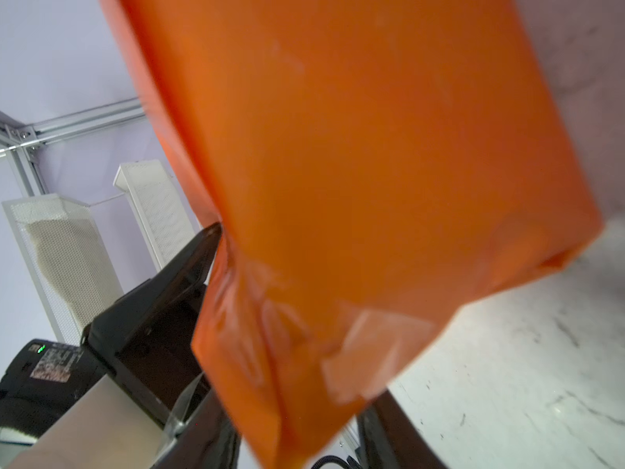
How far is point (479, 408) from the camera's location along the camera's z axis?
5.17 inches

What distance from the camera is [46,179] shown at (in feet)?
1.696

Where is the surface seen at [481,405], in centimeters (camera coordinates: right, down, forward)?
(7.8, 7.4, 12.9)

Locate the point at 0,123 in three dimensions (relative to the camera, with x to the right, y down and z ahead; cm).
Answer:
(-58.0, -19.2, 44.8)

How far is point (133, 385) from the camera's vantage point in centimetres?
13.6

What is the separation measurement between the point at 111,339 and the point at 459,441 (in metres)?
0.198

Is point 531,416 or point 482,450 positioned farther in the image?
point 482,450

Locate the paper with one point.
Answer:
(373, 162)

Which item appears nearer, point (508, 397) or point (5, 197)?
point (508, 397)

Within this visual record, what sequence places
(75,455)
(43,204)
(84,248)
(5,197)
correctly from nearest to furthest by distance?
(75,455)
(43,204)
(84,248)
(5,197)

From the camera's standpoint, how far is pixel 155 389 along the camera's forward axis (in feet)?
0.442

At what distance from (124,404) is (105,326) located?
4.4cm

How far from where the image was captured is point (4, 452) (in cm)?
16.3

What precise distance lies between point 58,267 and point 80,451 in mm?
426

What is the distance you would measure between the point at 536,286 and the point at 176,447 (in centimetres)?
10.7

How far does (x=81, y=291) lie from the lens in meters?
0.416

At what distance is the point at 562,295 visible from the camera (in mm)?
78

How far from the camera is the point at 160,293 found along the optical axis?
0.410ft
